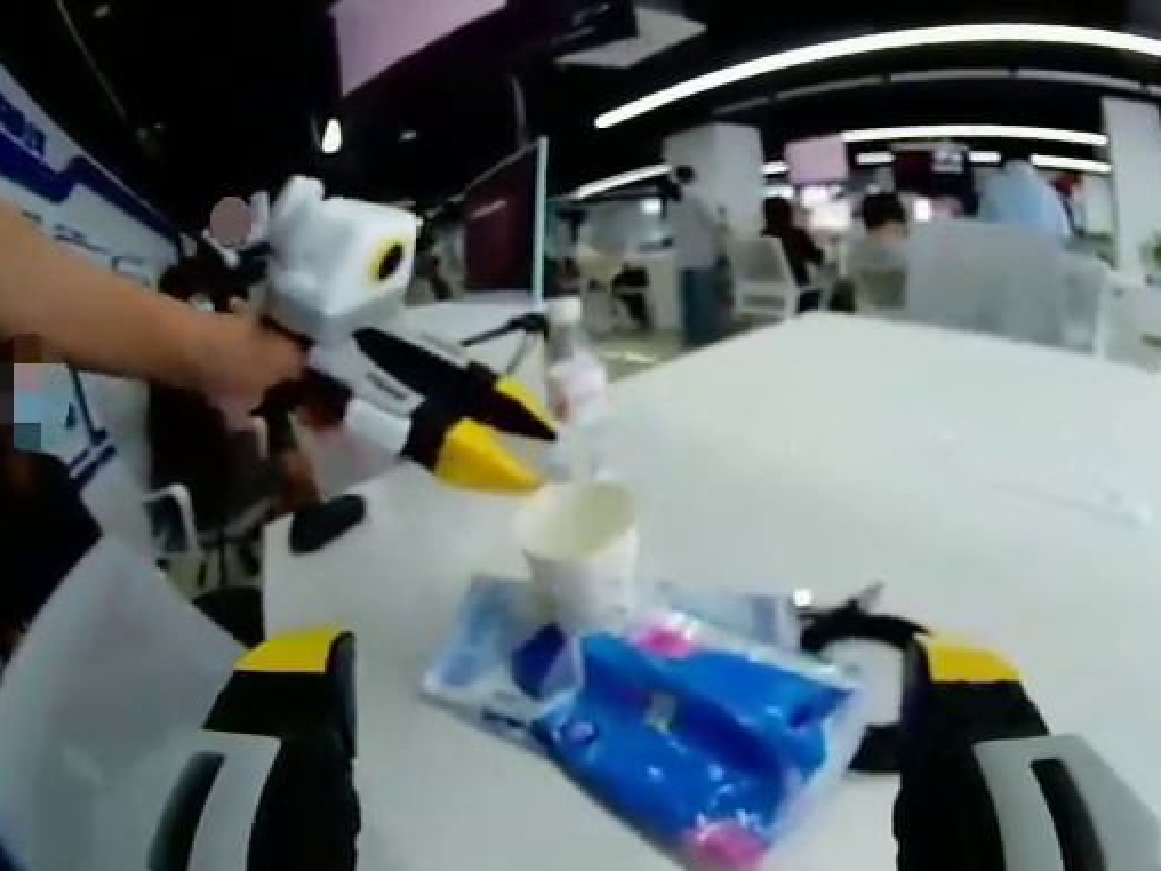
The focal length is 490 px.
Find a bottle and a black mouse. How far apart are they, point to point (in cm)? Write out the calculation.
Bottle: at (577, 380), depth ≈ 44.7 cm
Black mouse: at (316, 524), depth ≈ 42.9 cm
Gap across the image ≈ 31.4 cm
Depth gap = 44.7 - 42.9 = 1.8 cm
Total distance = √(gap across the image² + depth gap²) = √(31.4² + 1.8²) = 31.5 cm
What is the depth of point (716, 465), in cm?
47.8
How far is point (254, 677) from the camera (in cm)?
6.6
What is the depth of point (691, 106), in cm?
468.8
